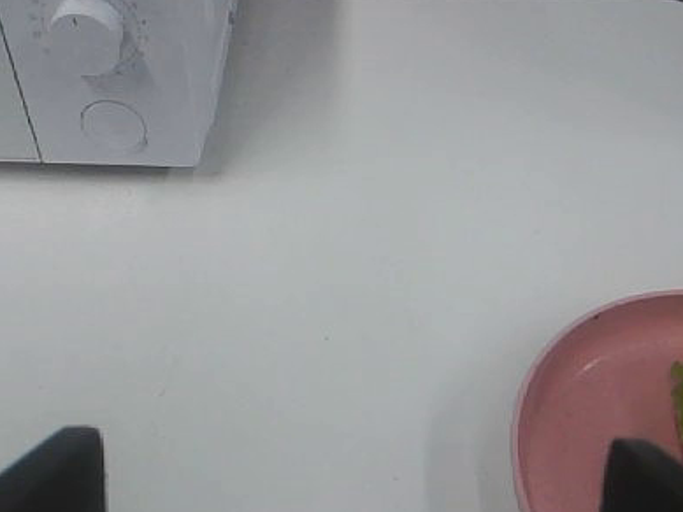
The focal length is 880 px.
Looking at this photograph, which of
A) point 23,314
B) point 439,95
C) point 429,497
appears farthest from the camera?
point 439,95

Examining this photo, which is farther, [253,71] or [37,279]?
[253,71]

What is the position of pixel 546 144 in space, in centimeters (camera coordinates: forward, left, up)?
(54.8, -12.9, 7.0)

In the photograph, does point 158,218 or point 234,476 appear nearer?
point 234,476

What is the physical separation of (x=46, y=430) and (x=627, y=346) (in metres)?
0.280

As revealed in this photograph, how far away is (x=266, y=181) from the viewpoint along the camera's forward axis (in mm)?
535

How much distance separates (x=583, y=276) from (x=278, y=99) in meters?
0.240

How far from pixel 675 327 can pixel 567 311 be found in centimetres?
5.5

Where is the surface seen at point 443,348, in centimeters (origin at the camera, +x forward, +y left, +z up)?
(44.2, -5.2, -4.7)

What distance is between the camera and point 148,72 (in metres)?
0.467

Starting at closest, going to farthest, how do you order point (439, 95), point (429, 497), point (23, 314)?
1. point (429, 497)
2. point (23, 314)
3. point (439, 95)

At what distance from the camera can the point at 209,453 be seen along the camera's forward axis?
1.333ft

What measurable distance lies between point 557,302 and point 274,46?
0.293 meters

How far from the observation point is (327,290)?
0.472 metres

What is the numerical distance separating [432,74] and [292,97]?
9.8cm

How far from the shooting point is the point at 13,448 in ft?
1.357

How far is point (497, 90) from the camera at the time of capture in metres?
0.588

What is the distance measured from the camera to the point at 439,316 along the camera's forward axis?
457 millimetres

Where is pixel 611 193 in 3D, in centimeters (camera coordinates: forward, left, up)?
(51.5, -15.9, 3.7)

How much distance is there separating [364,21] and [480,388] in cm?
32.9

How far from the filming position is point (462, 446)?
40.4cm

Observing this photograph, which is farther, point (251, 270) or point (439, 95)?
point (439, 95)

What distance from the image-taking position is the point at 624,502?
0.124 meters
